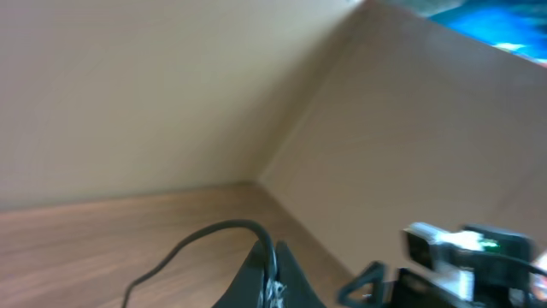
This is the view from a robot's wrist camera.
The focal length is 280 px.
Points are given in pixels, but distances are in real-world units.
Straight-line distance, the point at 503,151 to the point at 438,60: 31.1 centimetres.
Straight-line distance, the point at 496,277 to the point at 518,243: 4.9 centimetres.
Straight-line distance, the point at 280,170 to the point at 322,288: 46.8 centimetres.
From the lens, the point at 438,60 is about 81.8 centimetres away.
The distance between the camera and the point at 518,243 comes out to 31.1 centimetres.
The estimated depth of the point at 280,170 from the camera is 110.6 centimetres.
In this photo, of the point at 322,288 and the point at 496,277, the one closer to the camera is the point at 496,277.
